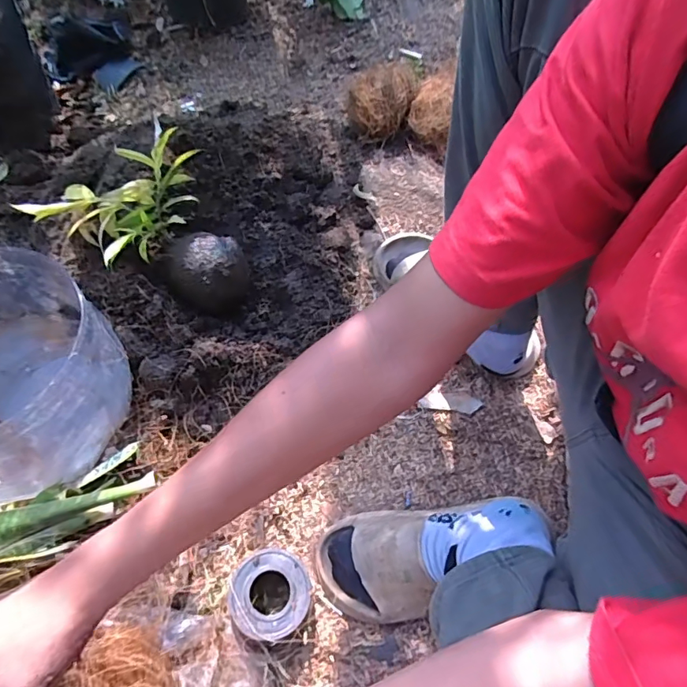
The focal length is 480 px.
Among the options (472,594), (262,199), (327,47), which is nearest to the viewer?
(472,594)

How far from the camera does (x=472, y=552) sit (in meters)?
0.447

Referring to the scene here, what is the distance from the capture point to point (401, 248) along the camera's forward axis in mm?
700

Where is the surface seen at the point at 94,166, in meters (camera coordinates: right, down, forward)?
(-0.374, -0.267, 0.717)

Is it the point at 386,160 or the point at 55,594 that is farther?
the point at 386,160

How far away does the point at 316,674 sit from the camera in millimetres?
504

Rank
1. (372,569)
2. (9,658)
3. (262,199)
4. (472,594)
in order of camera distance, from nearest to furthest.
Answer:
(9,658), (472,594), (372,569), (262,199)

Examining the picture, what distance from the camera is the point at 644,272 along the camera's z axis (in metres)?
0.227

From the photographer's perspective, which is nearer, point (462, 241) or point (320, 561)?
point (462, 241)

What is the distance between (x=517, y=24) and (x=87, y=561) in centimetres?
46.2

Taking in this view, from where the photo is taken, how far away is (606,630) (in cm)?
25.1

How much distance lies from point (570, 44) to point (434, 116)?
0.526 meters

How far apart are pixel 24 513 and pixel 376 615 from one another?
373mm

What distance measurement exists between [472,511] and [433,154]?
546 millimetres

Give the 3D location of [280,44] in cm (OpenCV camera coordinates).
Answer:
(-13.4, -63.8, 100.8)

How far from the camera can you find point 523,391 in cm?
66.2

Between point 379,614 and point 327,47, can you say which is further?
point 327,47

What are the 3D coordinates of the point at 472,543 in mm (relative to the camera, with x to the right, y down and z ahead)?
(121, 189, 454)

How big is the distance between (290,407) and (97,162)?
23.77 inches

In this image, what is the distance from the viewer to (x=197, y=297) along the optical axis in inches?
24.29

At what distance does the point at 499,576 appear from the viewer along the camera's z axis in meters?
0.399

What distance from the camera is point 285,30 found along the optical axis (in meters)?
1.045

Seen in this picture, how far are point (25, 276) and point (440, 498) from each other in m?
0.560
